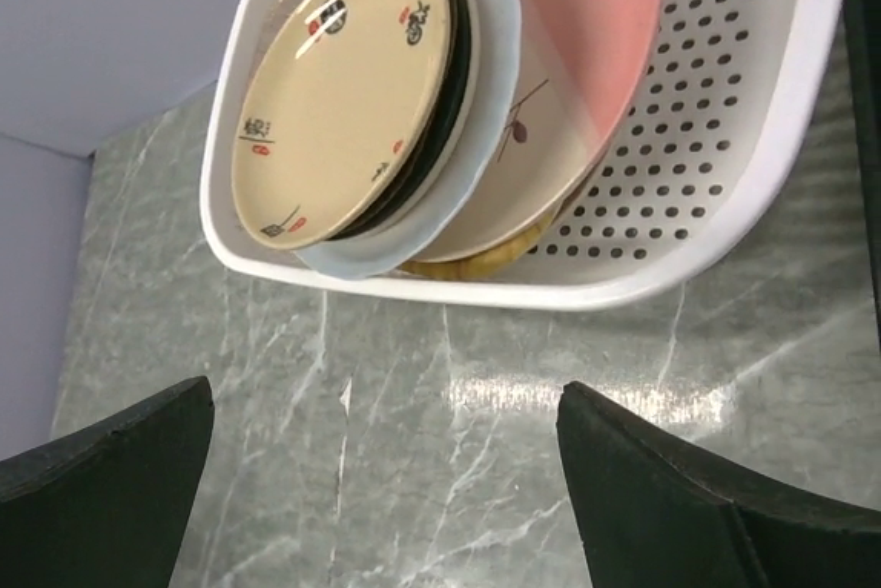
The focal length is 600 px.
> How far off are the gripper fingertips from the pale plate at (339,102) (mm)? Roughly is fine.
201 millimetres
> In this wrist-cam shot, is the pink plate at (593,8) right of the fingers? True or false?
True
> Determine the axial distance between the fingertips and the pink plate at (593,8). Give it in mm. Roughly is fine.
191 millimetres
